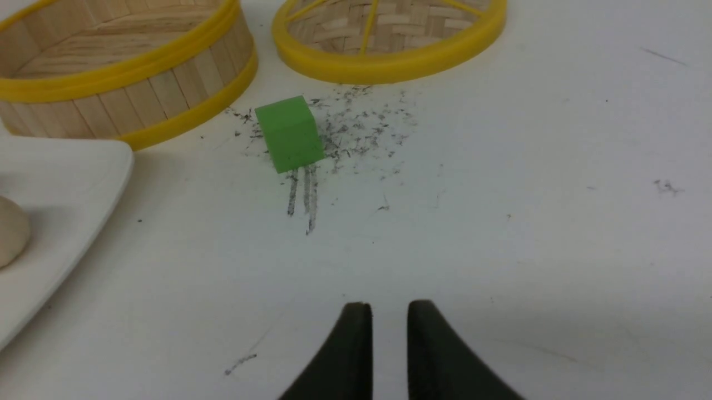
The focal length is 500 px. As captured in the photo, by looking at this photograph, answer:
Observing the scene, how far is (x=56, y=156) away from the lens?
0.38 meters

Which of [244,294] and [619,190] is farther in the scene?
[619,190]

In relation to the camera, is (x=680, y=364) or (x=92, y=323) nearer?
(x=680, y=364)

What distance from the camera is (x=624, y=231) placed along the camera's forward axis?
0.907 ft

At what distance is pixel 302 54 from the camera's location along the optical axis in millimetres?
438

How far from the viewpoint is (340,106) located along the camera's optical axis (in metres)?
0.41

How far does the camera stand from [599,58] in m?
0.41

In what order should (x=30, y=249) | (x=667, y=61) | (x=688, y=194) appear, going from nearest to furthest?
(x=688, y=194) < (x=30, y=249) < (x=667, y=61)

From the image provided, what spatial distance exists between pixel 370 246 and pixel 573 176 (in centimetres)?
13.4

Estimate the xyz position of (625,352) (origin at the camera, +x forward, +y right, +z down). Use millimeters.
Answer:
(227, 116, 64)

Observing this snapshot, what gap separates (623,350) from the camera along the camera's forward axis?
0.748 feet

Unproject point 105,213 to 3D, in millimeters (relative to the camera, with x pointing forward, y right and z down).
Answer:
(314, -162, 2)

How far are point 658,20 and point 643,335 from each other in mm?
329

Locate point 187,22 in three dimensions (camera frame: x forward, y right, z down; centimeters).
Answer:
(50.0, -17.7, -18.4)

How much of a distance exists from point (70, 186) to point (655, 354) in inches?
14.67

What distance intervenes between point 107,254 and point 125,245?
0.01 metres

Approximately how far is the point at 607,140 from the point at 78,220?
0.35 metres

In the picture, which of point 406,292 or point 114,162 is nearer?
point 406,292

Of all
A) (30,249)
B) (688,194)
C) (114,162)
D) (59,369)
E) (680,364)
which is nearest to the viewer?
(680,364)

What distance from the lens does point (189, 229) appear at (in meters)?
0.32

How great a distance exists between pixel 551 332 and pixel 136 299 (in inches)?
8.76

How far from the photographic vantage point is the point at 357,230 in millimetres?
303

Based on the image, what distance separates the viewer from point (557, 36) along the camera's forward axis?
1.444ft
